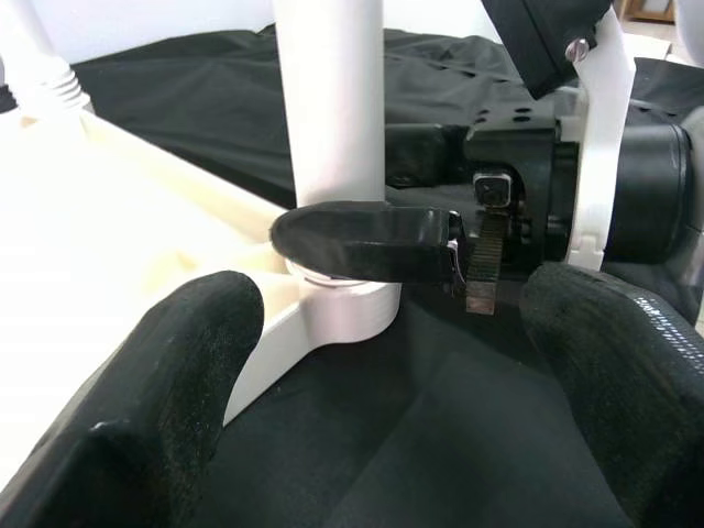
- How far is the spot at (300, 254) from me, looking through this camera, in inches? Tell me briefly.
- Roughly 6.1 in from the viewpoint.
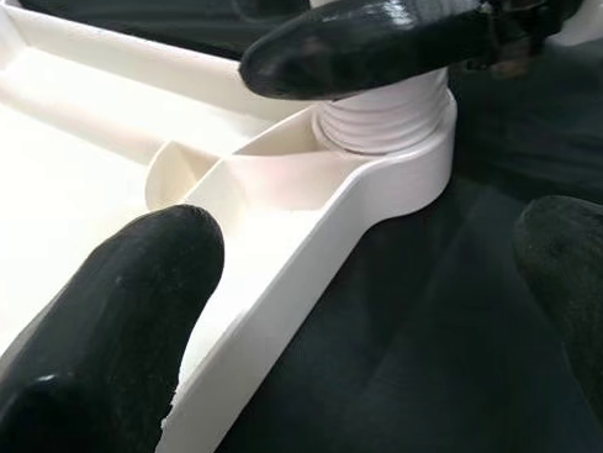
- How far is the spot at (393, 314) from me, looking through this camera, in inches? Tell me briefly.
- Roughly 8.0 in from the viewpoint.
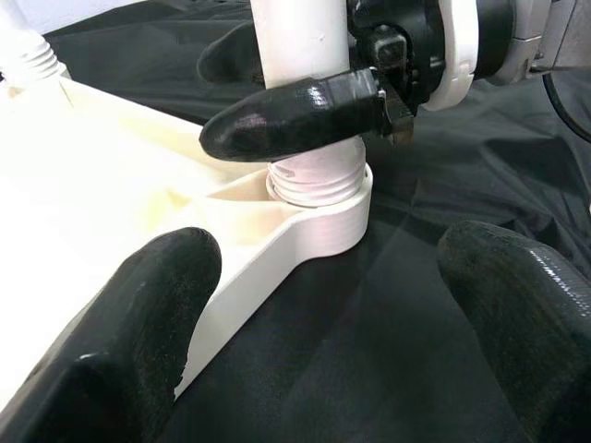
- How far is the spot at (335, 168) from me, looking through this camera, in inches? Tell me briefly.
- Roughly 7.1 in from the viewpoint.
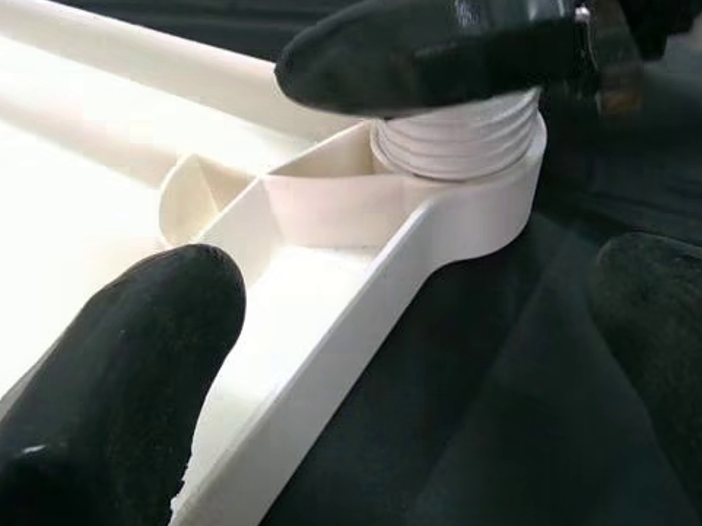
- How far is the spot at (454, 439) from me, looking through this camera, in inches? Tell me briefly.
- Roughly 7.5 in from the viewpoint.
